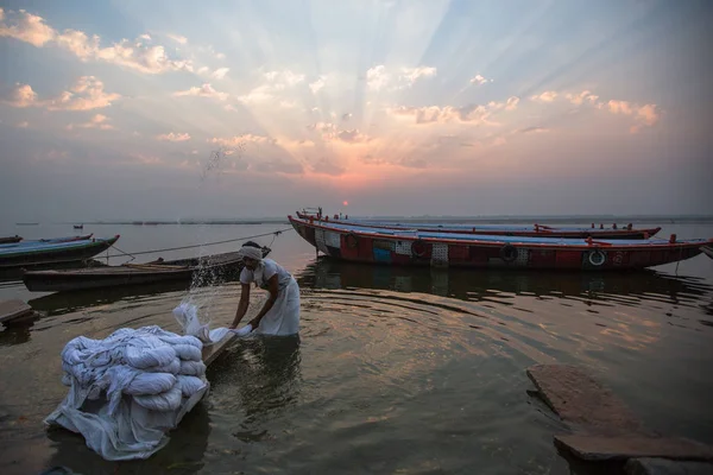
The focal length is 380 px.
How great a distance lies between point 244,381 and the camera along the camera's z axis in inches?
201

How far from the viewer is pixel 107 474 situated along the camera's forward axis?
329 cm

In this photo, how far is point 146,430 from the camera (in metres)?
3.63

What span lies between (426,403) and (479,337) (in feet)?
8.87

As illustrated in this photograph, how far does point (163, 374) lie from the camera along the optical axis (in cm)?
371

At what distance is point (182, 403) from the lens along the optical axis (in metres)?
3.94

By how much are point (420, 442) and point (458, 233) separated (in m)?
17.4

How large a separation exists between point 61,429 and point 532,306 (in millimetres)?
9173

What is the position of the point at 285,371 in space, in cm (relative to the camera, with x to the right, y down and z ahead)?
(-101, 190, 542)

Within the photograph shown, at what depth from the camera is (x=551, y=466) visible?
3.41m

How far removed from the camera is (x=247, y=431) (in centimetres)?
394

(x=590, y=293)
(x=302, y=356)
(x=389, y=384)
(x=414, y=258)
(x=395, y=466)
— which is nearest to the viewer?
(x=395, y=466)

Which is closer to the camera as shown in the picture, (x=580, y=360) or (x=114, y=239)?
(x=580, y=360)

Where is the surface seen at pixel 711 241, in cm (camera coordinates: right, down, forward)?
(1367, 16, 1466)

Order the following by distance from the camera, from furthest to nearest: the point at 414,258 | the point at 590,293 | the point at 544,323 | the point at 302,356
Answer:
1. the point at 414,258
2. the point at 590,293
3. the point at 544,323
4. the point at 302,356

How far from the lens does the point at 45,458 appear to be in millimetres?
3490

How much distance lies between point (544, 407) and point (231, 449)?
346 cm

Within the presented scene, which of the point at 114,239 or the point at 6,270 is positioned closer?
the point at 6,270

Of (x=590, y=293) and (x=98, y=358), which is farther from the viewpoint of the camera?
(x=590, y=293)

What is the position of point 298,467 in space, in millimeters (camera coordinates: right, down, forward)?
(-516, 2059, 3406)

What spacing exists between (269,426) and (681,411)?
470 centimetres

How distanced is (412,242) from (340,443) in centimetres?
1283

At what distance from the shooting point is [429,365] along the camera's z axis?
221 inches
